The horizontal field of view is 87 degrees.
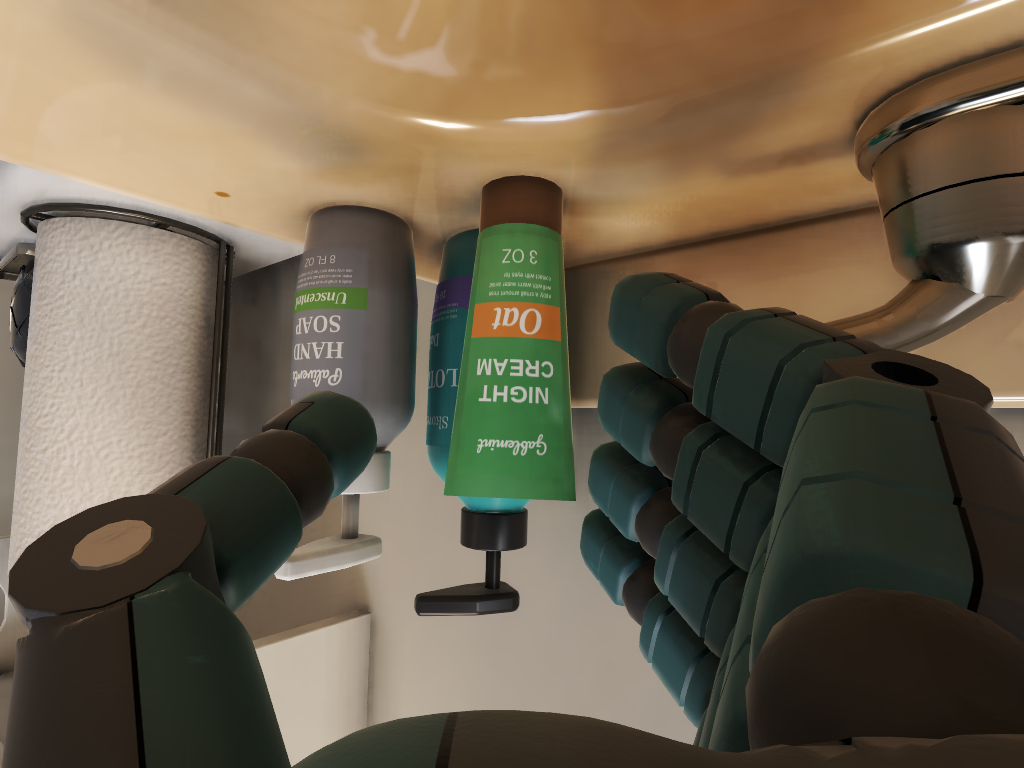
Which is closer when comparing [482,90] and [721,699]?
[721,699]

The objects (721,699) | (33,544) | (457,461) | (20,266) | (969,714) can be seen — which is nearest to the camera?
(969,714)

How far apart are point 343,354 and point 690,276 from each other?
0.563ft

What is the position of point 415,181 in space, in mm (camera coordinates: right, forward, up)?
(-38, 213, 80)

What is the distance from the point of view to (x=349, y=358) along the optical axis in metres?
0.23

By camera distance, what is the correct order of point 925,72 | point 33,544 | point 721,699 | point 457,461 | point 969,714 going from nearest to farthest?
1. point 969,714
2. point 721,699
3. point 33,544
4. point 925,72
5. point 457,461

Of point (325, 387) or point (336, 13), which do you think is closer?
point (336, 13)

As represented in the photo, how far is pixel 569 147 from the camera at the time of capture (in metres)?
0.19

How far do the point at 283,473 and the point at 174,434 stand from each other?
0.37 m

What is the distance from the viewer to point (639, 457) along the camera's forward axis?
0.15 m

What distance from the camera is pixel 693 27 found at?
0.503ft

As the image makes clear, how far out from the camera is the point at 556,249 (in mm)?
209

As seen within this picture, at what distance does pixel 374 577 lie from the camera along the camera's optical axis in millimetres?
448

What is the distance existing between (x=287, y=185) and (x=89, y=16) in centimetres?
9.1

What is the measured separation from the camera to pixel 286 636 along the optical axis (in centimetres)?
39.3

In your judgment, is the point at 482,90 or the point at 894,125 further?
the point at 482,90

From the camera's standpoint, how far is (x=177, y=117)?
0.17 m

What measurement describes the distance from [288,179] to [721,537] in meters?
0.20

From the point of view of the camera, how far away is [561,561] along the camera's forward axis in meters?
0.33

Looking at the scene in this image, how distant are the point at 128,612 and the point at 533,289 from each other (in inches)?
6.06

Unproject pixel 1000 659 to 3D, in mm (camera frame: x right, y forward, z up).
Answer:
(39, 43, -22)

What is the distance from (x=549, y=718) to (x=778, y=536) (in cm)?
4.0

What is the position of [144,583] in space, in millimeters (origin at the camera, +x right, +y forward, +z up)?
(-65, 95, -35)
